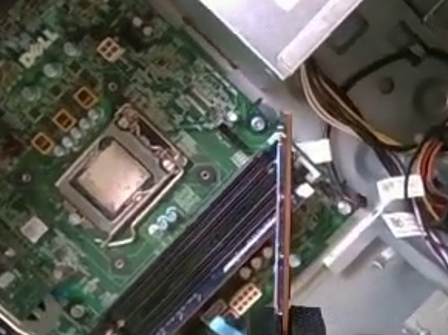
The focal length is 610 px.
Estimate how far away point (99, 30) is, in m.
0.355
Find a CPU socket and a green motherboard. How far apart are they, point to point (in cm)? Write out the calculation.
CPU socket: at (130, 165), depth ~ 35.9 cm
Green motherboard: at (82, 138), depth ~ 36.1 cm
Gap across the image ~ 3.3 cm
Depth gap = 36.1 - 35.9 = 0.2 cm
Distance = sqrt(gap across the image**2 + depth gap**2) = sqrt(3.3**2 + 0.2**2) = 3.3 cm
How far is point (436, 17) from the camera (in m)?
0.220
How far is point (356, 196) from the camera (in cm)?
36.6
